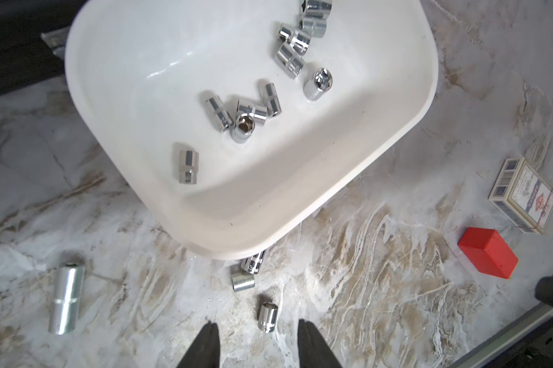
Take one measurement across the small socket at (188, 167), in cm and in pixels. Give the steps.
Actual span: about 2.6 cm
Edges: (188, 183), (189, 150)
Span in pixels = sqrt((189 - 188)^2 + (183 - 150)^2) = 33 px
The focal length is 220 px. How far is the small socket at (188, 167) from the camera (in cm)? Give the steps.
Depth = focal length * actual span / span in pixels = 220 * 2.6 / 33 = 17.3 cm
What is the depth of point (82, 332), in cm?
18.2
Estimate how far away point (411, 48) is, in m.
0.185
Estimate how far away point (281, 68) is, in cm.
20.9
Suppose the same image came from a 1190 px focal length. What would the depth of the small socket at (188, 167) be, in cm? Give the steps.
Depth = focal length * actual span / span in pixels = 1190 * 2.6 / 33 = 93.8 cm
